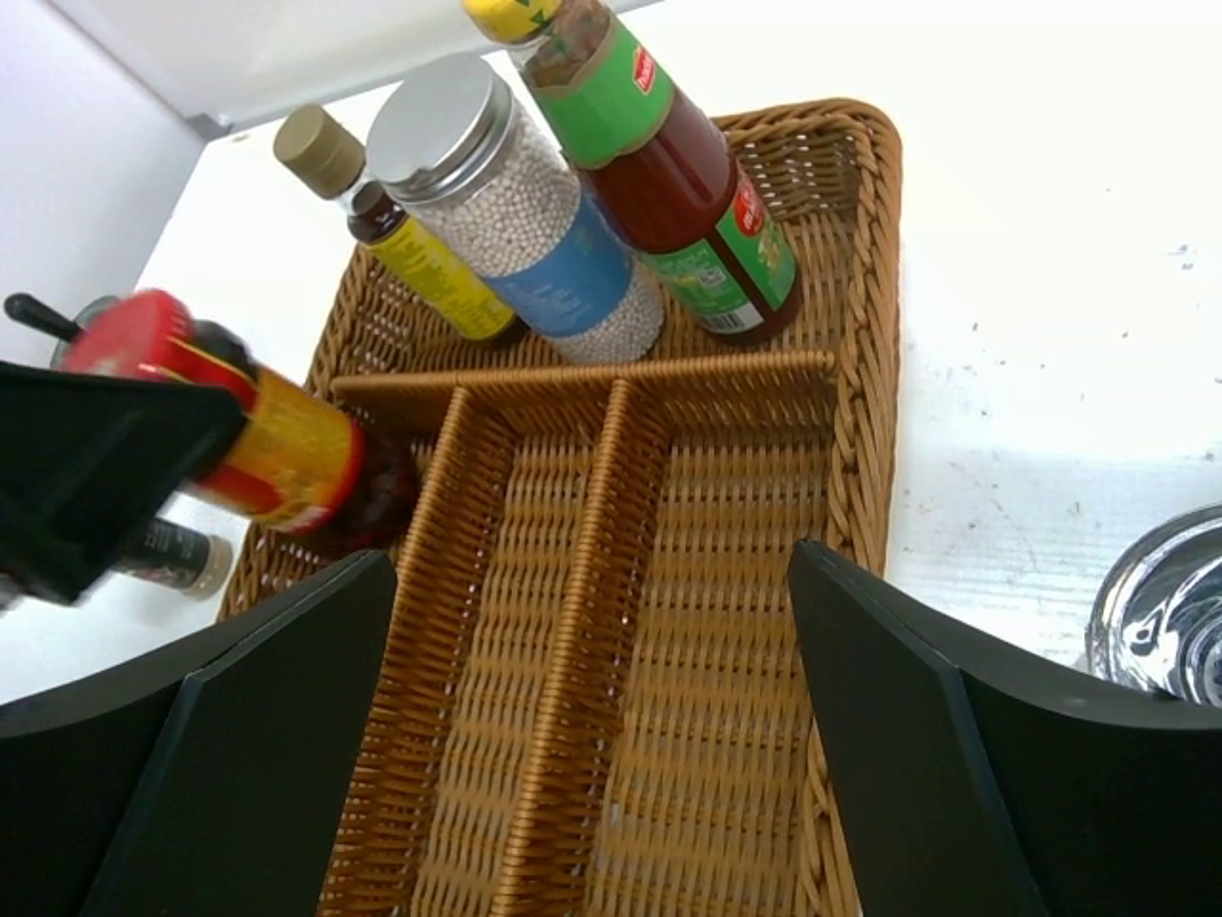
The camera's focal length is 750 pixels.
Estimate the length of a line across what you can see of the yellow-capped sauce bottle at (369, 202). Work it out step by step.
True span: about 15.0 cm
Edges: (287, 118), (507, 344)
Span in the image = sqrt((507 - 287)^2 + (344 - 118)^2) = 315 px
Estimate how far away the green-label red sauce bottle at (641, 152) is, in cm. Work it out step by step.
True span: about 4.5 cm
Edges: (591, 187), (701, 111)
Span in the image = sqrt((701 - 591)^2 + (187 - 111)^2) = 134 px
Depth = focal length * true span / span in the image = 750 * 4.5 / 134 = 25.2 cm
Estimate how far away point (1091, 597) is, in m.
0.25
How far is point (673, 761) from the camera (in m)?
0.29
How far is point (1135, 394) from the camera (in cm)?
27.3
